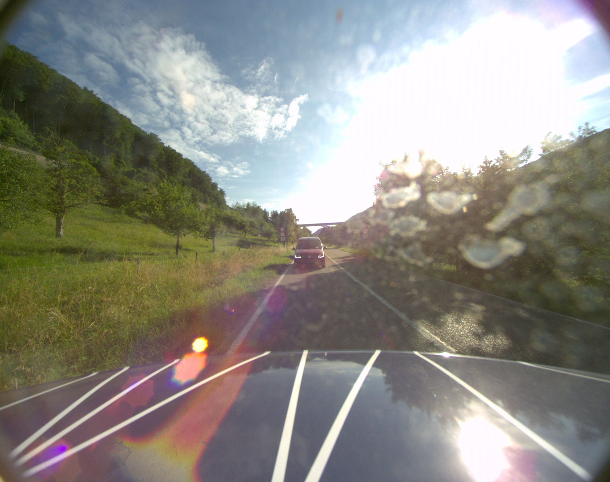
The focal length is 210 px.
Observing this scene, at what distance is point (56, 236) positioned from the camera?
15.3 meters

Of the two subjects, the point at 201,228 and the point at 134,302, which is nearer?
the point at 134,302

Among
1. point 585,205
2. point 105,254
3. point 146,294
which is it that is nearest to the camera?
point 146,294

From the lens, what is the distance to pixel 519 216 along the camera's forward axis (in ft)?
24.7

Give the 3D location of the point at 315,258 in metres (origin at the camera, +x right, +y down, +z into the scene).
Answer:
(0.47, 0.80, 11.55)

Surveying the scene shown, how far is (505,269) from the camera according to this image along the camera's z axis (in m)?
9.37

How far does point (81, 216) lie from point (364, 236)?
3748 cm

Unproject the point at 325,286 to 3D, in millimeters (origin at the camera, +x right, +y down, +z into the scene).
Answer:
(676, 1559, 7707)

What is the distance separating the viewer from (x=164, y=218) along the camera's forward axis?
1406cm

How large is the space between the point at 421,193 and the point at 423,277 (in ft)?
27.6

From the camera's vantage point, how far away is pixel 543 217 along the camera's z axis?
726 cm

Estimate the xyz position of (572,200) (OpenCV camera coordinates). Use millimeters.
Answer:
(9442, -1502, 7591)

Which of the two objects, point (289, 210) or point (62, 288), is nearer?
point (62, 288)

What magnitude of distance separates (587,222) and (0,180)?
18589mm

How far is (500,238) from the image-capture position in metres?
7.38

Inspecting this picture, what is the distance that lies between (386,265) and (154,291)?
463 inches

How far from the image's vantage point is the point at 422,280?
811 cm

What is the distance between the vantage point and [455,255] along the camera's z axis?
31.3ft

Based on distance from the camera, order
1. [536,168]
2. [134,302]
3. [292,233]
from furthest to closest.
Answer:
1. [292,233]
2. [536,168]
3. [134,302]

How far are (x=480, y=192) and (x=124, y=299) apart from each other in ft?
36.6

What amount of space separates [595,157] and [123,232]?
34.2 meters

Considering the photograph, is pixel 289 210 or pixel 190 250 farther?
pixel 289 210

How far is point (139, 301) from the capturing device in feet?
15.3
